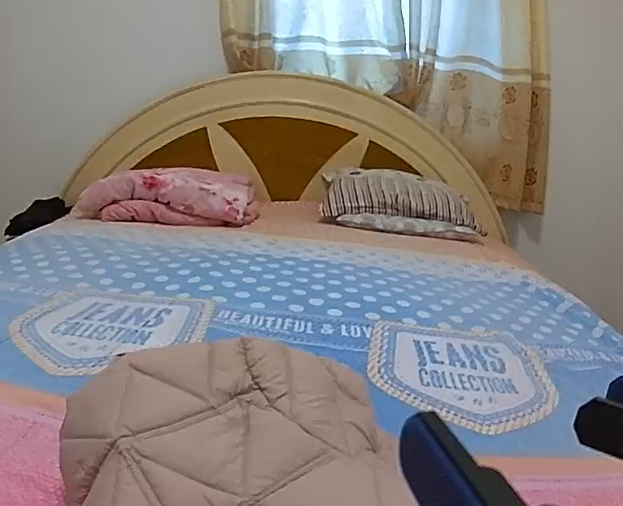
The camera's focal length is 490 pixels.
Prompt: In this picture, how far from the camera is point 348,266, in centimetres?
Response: 117.6 cm

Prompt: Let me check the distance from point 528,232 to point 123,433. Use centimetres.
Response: 222.1 cm

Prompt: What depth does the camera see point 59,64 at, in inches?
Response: 71.7 in

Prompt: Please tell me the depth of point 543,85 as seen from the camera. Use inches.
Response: 76.7 in

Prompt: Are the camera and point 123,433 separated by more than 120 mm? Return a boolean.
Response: true

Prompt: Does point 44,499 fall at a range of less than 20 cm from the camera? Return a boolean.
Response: false

